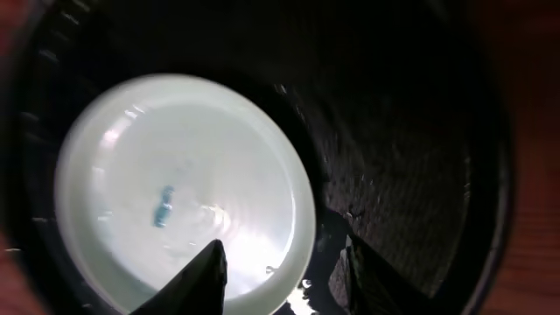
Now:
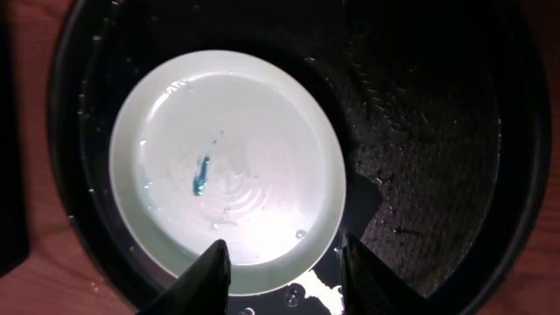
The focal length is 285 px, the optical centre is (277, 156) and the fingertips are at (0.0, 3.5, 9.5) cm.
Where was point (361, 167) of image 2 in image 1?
[332, 201]
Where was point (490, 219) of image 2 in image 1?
[459, 256]
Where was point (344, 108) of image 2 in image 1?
[315, 140]
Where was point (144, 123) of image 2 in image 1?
[100, 149]
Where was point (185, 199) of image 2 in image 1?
[146, 231]
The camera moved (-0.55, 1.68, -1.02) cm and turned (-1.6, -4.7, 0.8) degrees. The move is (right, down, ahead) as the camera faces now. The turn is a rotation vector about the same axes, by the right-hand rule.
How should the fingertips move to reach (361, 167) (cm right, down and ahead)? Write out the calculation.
In image 1: (332, 201)
Lens distortion: small
Corrected for the turn = (332, 201) rotated by (1.6, 4.7, -0.8) degrees = (357, 193)
Shift in y = 193 - 167 = 26 px
Pixels from centre = 193 - 156 = 37 px
Depth = (focal length * move down - pixels from centre * move ahead) / shift = (285 * 1.68 - 37 * (-1.02)) / 26 = (478.8 - (-37.74)) / 26 = 516.54 / 26 = 19.9 cm
Right of the camera = (x - centre x) * depth / focal length = (361 - 277) * 19.9 / 285 = 5.9 cm
Down from the camera = (y - centre y) * depth / focal length = (167 - 156) * 19.9 / 285 = 0.8 cm
From the fingertips = (right, down, depth) - fingertips = (5.9, 0.8, 19.9) - (0.0, 3.5, 9.5) = (5.9, -2.7, 10.4) cm
Would the fingertips close on that exact spot? no
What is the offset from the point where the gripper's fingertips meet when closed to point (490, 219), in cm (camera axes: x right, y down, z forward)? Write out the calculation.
In image 1: (459, 256)
Lens distortion: small
Corrected for the turn = (459, 256) rotated by (1.6, 4.7, -0.8) degrees = (493, 250)
Shift in y = 250 - 219 = 31 px
Pixels from centre = 250 - 156 = 94 px
Depth = (focal length * move down - pixels from centre * move ahead) / shift = (285 * 1.68 - 94 * (-1.02)) / 31 = (478.8 - (-95.88)) / 31 = 574.68 / 31 = 18.5 cm
Right of the camera ≈ 14.0 cm
Down from the camera ≈ 4.1 cm
From the fingertips = (right, down, depth) - fingertips = (14.0, 4.1, 18.5) - (0.0, 3.5, 9.5) = (14.0, 0.6, 9.0) cm
Would the fingertips close on that exact spot? no
